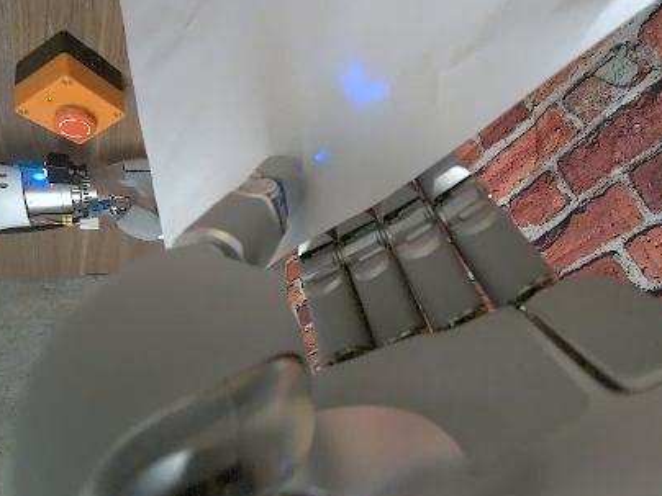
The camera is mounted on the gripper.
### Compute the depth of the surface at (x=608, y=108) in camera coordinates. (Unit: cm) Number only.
44.6

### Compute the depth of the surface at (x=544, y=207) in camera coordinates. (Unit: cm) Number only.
52.2

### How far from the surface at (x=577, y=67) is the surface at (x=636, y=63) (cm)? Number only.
6.9

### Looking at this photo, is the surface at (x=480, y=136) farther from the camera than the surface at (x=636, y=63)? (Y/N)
Y.

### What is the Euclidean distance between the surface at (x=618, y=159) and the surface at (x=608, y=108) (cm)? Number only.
6.3

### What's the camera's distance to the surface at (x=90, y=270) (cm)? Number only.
83.6

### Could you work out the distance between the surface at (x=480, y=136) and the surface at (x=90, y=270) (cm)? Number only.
83.4

